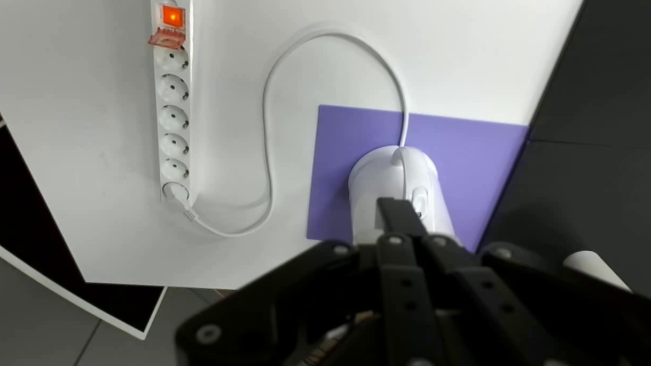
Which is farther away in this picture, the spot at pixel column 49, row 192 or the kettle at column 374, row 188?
The spot at pixel column 49, row 192 is the more distant one.
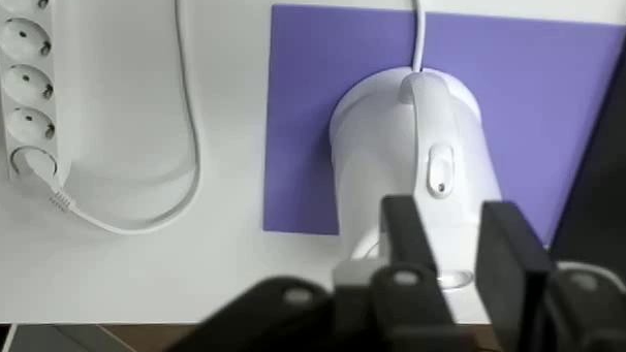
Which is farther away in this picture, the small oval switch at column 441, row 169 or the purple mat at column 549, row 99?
The purple mat is the more distant one.
